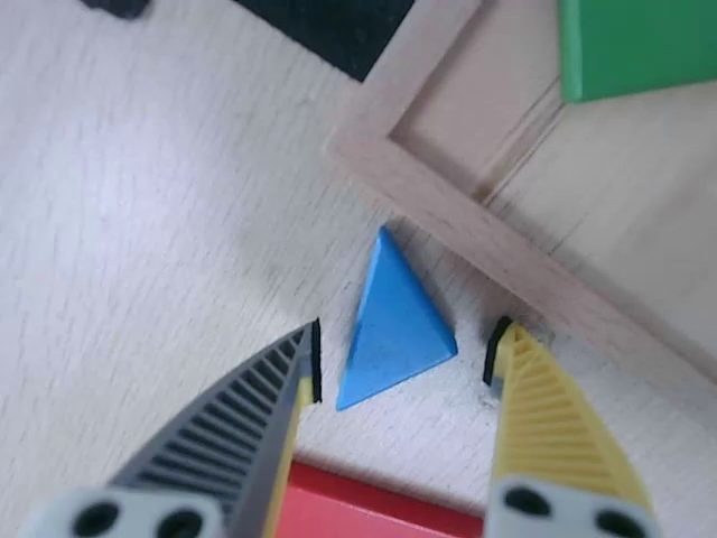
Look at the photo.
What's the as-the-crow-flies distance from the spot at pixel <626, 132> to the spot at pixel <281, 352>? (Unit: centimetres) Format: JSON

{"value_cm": 8.3}

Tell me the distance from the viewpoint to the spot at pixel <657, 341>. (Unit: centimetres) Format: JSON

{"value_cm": 11.3}

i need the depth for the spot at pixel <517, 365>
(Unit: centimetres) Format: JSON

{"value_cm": 10.5}

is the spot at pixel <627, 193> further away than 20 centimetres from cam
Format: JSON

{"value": false}

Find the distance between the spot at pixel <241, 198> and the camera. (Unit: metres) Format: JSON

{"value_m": 0.116}

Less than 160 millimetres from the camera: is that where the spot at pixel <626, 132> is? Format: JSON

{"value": true}

